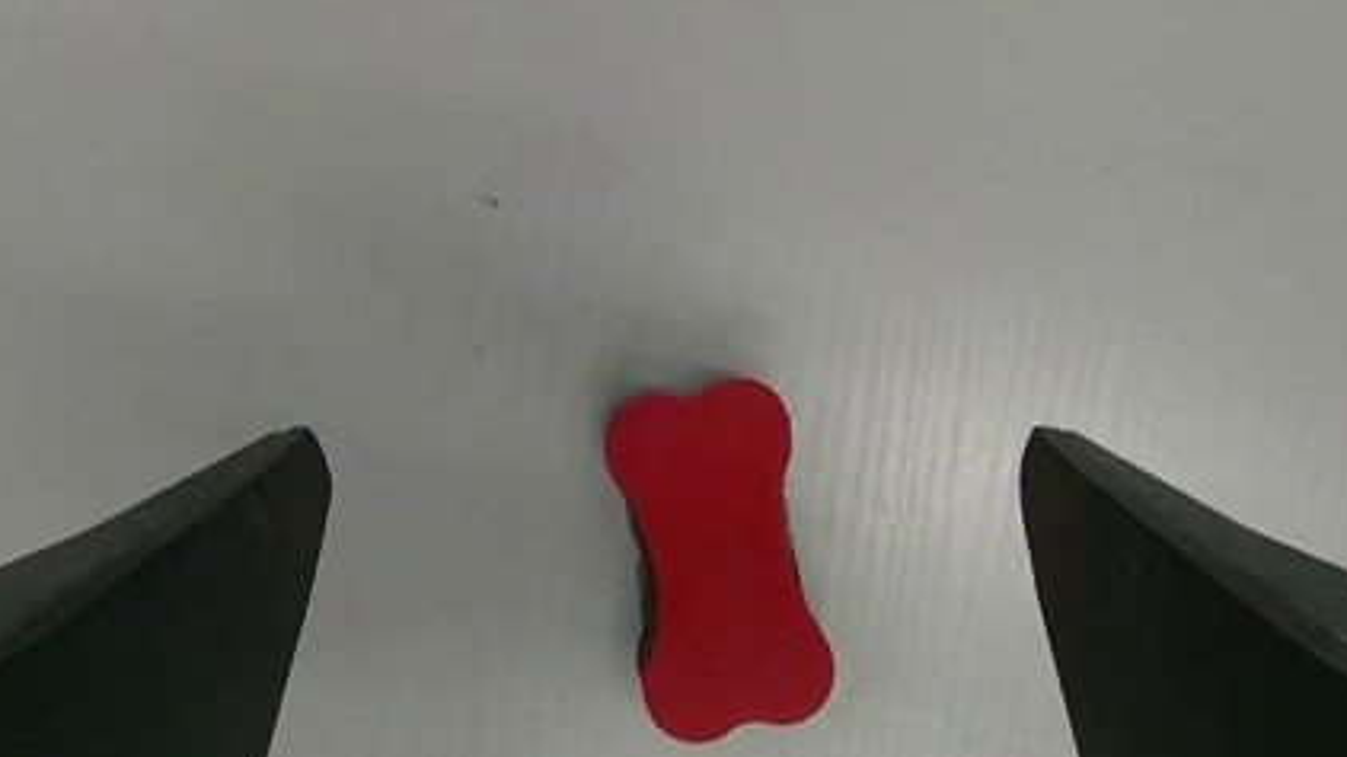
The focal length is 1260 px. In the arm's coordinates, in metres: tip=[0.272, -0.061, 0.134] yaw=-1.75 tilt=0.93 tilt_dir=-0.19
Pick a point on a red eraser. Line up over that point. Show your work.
Red eraser: at (716, 557)
Spot straight below the gripper: (669, 423)
Gap right in the image: about 0.009 m
Gap up in the image: about -0.028 m
Image right, in the arm's axes = (cos(yaw), sin(yaw)) = (cos(-1.75), sin(-1.75)) = (-0.178, -0.984)
Image up, in the arm's axes = (-sin(yaw), cos(yaw)) = (0.984, -0.178)
Move = gap right * image right + gap up * image up = 0.009 * (-0.178, -0.984) + (-0.028) * (0.984, -0.178) = (-0.029, -0.004) m
New position = tip + move = (0.272, -0.061) + (-0.029, -0.004) = (0.243, -0.065) m
Length of the move = sqrt((-0.029)^2 + (-0.004)^2) = 0.029 m
Lined up before the move (within 0.02 m)? 0.029 >= 0.02, so no
